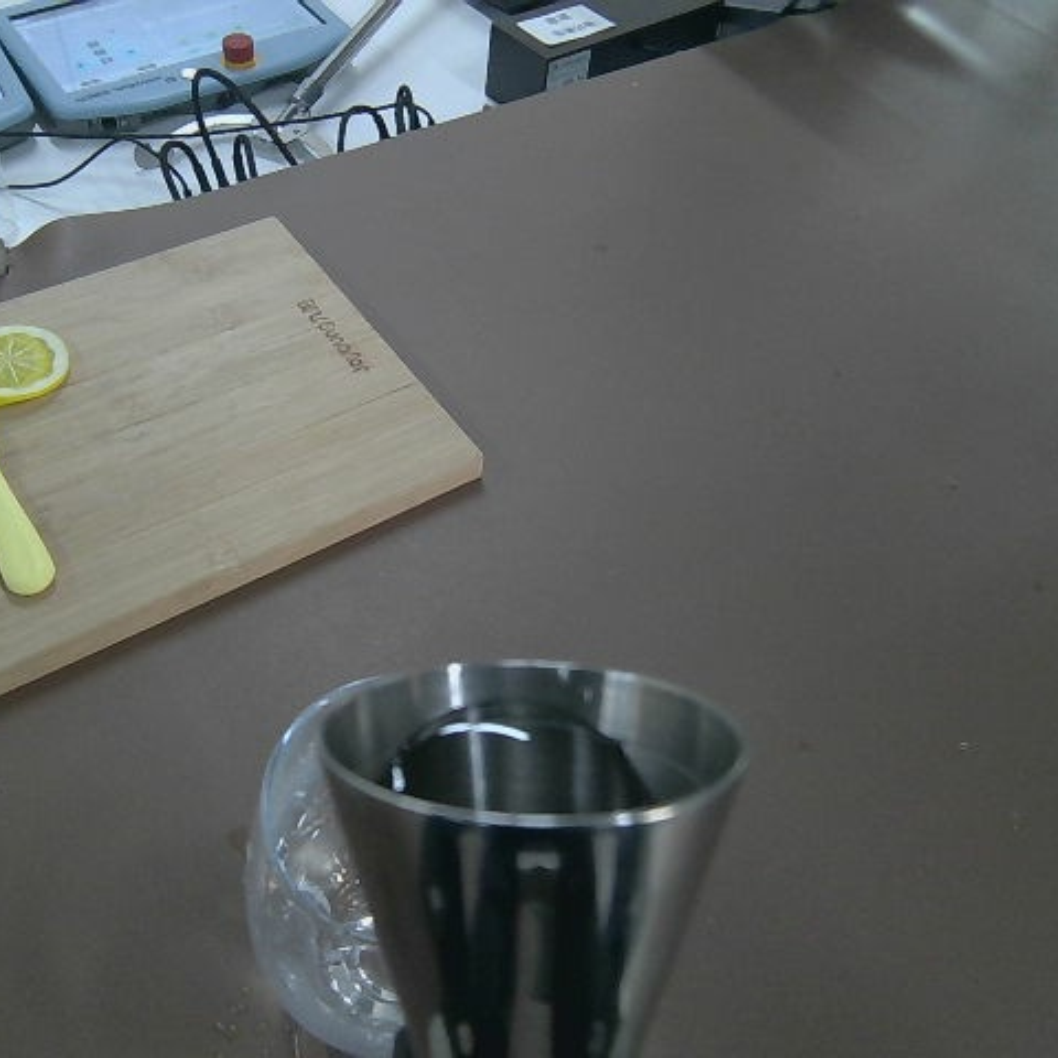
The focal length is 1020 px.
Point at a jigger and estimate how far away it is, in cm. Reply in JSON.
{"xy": [567, 836], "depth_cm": 18.8}
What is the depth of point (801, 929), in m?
0.399
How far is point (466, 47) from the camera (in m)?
1.032
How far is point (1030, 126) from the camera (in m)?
0.790
